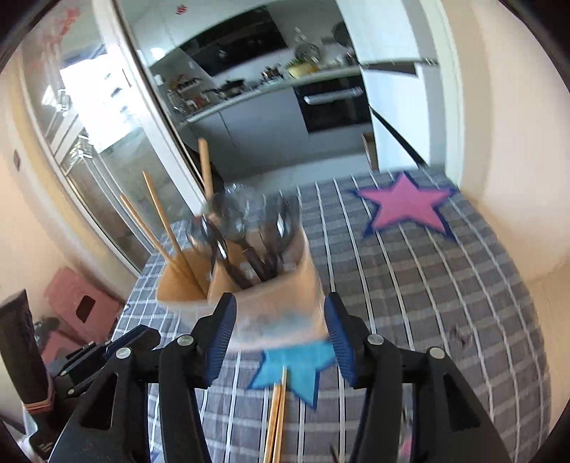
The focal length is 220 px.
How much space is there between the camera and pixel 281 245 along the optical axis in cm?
20.1

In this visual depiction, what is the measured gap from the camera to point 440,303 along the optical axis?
0.690ft

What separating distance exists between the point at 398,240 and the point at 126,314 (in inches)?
22.69

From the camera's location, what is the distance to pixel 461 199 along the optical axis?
0.990 feet

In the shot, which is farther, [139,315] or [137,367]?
[139,315]

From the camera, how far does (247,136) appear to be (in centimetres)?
179.8

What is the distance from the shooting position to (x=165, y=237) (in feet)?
1.911

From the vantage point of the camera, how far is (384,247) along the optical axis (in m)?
0.307

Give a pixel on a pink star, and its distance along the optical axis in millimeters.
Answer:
(406, 207), 348 millimeters

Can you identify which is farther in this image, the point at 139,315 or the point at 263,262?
the point at 139,315

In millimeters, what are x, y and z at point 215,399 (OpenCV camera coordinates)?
(-81, 200, 219)

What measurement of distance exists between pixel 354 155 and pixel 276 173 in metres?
0.735

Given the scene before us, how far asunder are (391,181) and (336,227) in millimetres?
182

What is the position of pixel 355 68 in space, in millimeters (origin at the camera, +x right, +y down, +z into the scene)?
(595, -1359, 1215)

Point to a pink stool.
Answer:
[78, 303]

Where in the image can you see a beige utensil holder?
[271,303]

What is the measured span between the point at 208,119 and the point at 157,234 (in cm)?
148.9

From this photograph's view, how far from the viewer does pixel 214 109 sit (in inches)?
64.23

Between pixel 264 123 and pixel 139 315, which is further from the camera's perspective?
pixel 264 123

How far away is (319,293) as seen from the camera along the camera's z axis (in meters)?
0.215
